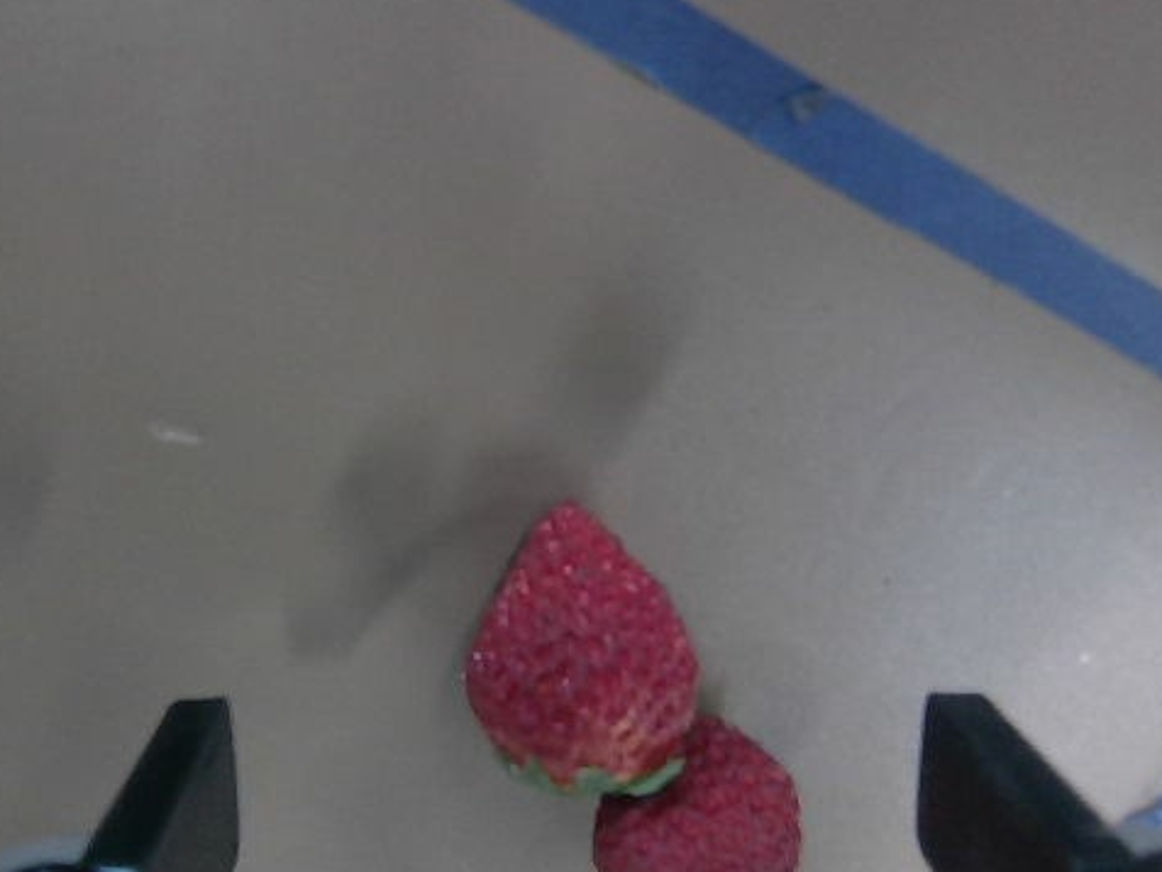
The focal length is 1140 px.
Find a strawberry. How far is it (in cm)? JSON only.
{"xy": [582, 670], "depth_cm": 14.7}
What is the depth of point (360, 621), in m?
0.168
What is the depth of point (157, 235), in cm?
13.7
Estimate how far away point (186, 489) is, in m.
0.154
